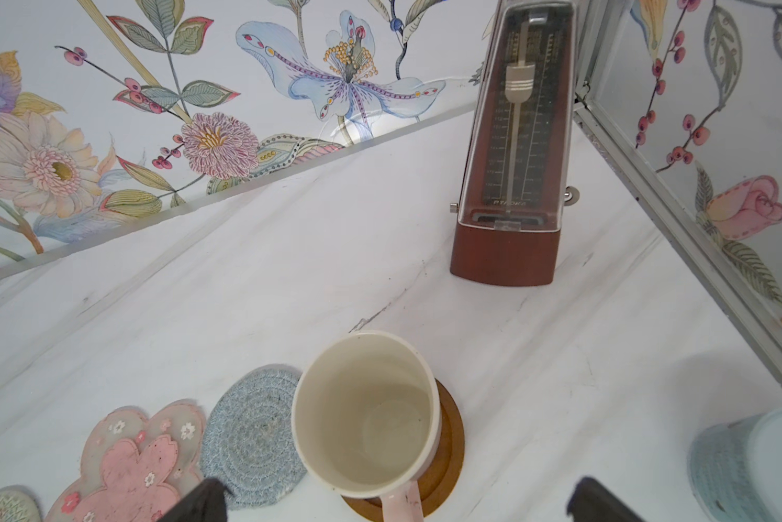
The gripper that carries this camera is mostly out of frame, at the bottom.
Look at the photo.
The arm's lateral step to align the jaws with the brown disc at column 437, row 481 is 3.4 cm to the right.
The arm's lateral step to align the jaws with the brown metronome at column 514, row 195 is 9.2 cm to the right.
The arm's lateral step to align the jaws with the pink handle at column 402, row 503 is 0.6 cm to the right.
In the camera picture, the vertical way to aim at the pink handle at column 402, row 503 is down.
Measured along the approach axis, the fingertips are short of the brown disc at column 437, row 481 by 11.1 cm.
Along the gripper's pointing direction, the pink handle at column 402, row 503 lies ahead of the fingertips by 5.5 cm.
The brown metronome at column 514, row 195 has a depth from the camera of 26.1 cm.
